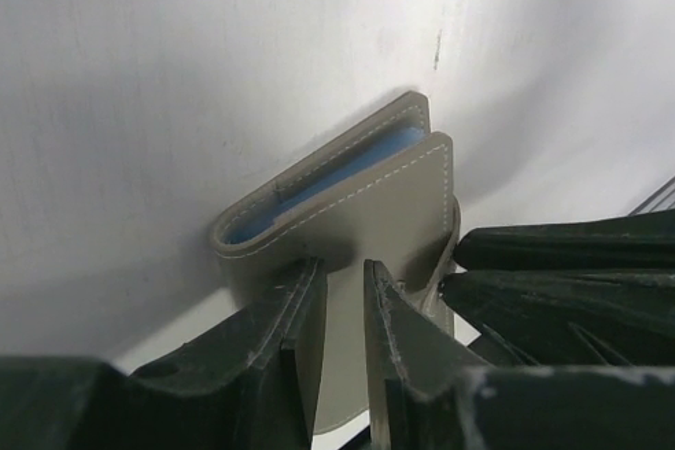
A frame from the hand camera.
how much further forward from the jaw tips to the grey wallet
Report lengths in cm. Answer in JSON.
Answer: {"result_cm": 1.6}
